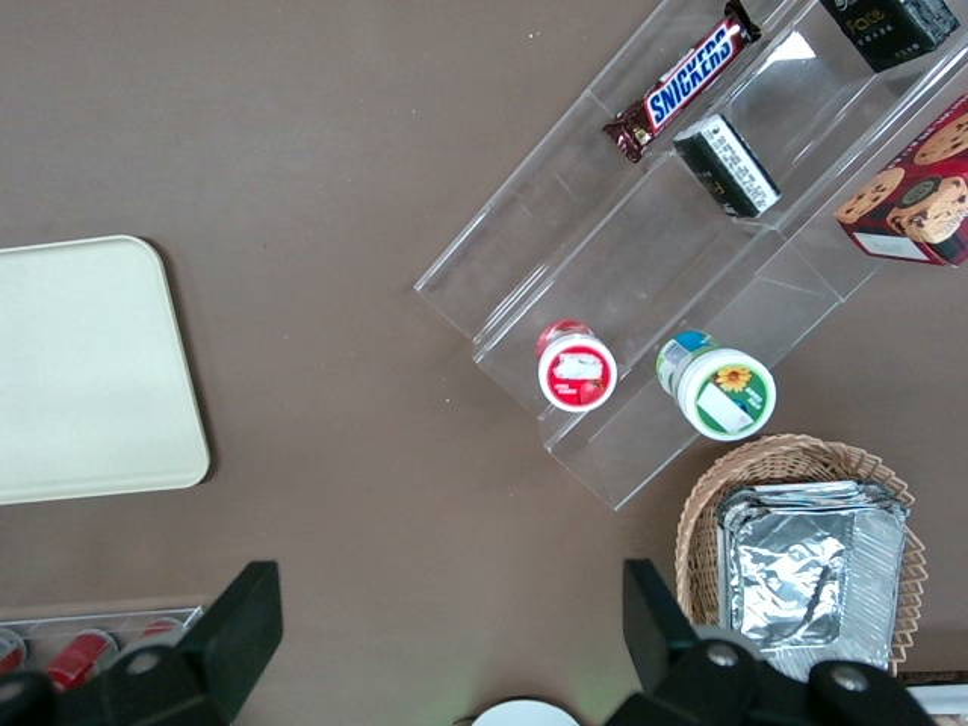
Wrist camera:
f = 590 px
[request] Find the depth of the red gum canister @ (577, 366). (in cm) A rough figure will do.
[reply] about 41 centimetres
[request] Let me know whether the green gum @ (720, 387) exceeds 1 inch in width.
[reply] yes
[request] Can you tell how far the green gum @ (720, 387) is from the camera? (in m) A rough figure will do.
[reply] about 0.35 metres
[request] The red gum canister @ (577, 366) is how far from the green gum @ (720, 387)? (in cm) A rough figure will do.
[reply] about 10 centimetres
